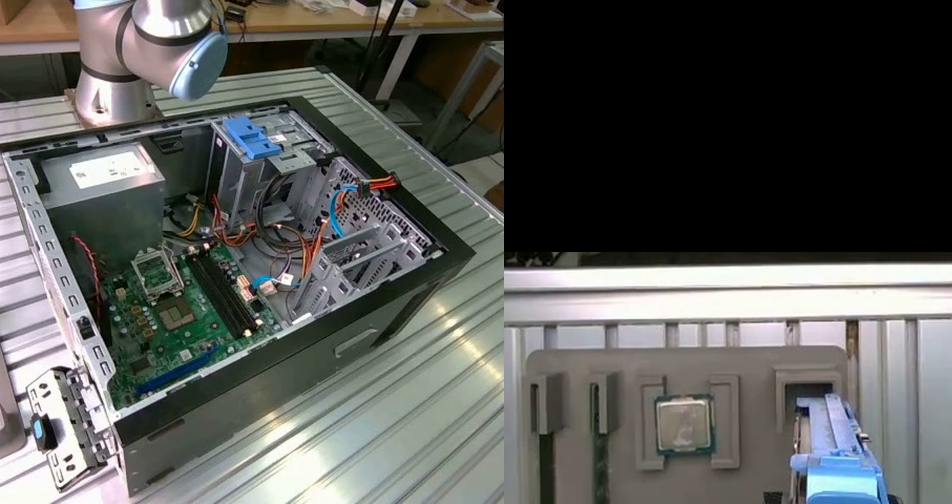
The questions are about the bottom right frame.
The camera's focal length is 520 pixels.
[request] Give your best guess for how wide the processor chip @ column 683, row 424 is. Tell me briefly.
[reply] Maybe 3.6 cm.
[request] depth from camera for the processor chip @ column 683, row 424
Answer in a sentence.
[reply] It's 32.5 cm away.
